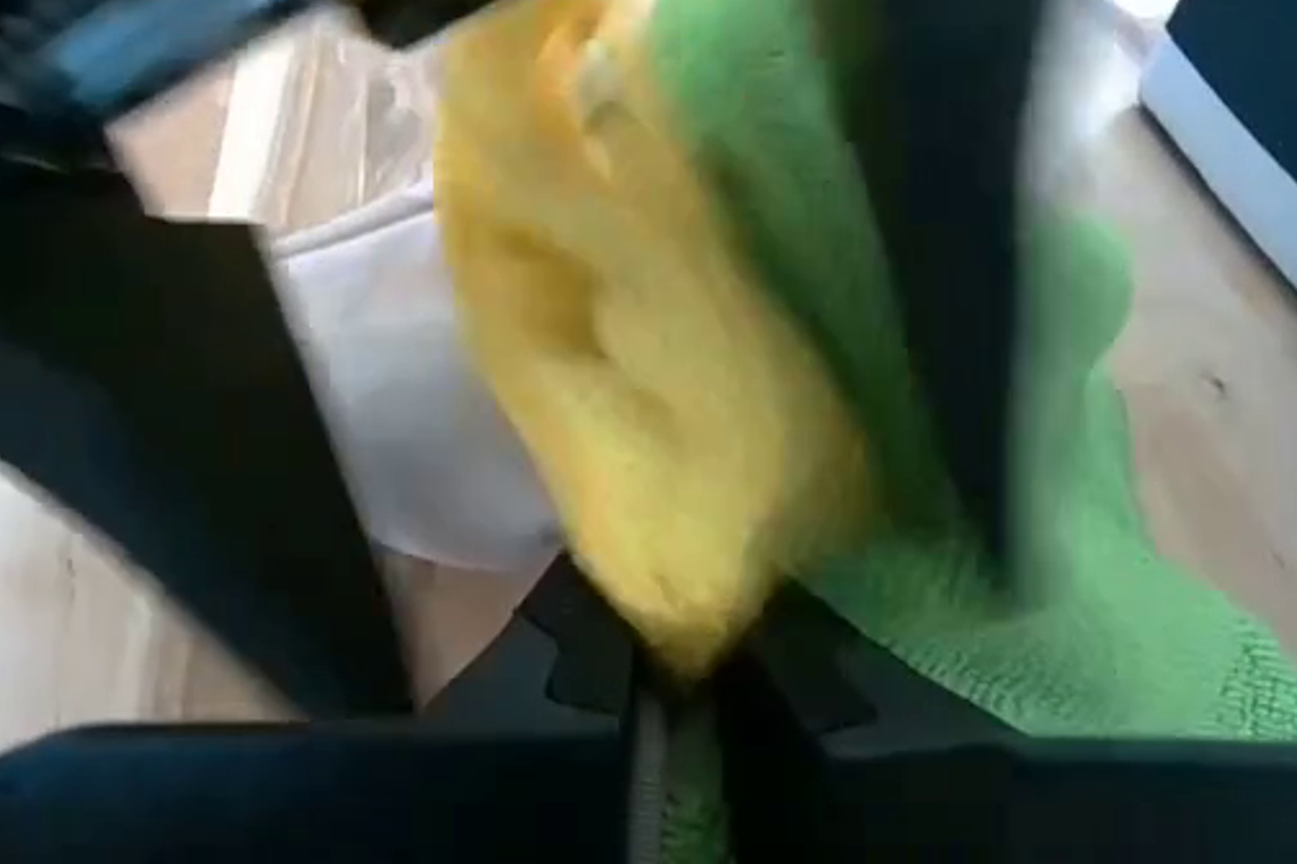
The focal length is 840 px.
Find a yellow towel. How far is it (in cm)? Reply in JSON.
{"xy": [676, 411], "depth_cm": 8.5}
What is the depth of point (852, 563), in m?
0.099
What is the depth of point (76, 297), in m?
0.076
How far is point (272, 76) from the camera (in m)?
0.283
